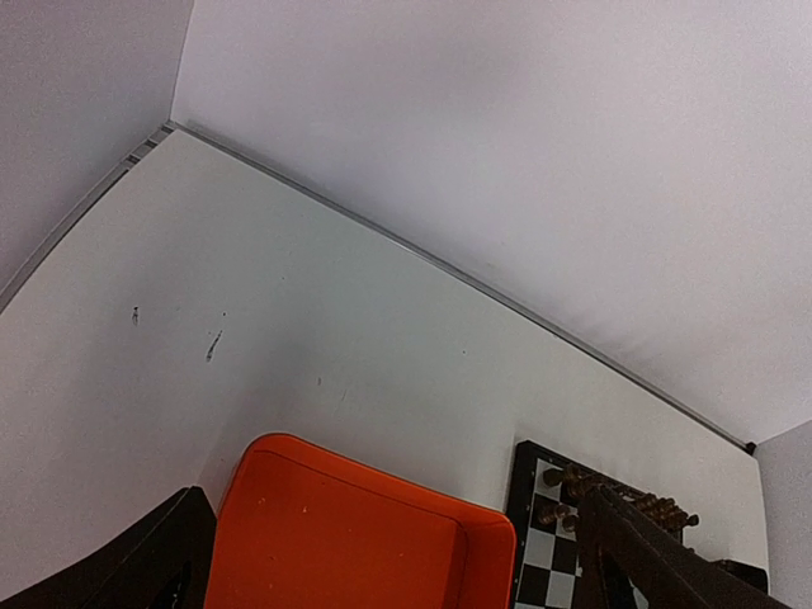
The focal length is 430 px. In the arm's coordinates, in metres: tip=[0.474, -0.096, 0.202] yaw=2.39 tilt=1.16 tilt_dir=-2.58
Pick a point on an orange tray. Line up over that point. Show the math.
Orange tray: at (325, 532)
Spot straight below the gripper: (242, 545)
Error right in the picture: about 0.054 m
Error up in the picture: about 0.016 m
Picture right, in the arm's axes = (cos(yaw), sin(yaw)) = (cos(2.39), sin(2.39)) = (-0.731, 0.683)
Picture up, in the arm's axes = (-sin(yaw), cos(yaw)) = (-0.683, -0.731)
Move = error right * picture right + error up * picture up = 0.054 * (-0.731, 0.683) + 0.016 * (-0.683, -0.731) = (-0.050, 0.025) m
Goal = tip + move = (0.474, -0.096) + (-0.050, 0.025) = (0.424, -0.071) m
Length of the move = sqrt((-0.050)^2 + 0.025^2) = 0.056 m
Lined up to begin with (within 0.02 m)? 0.056 >= 0.02, so no
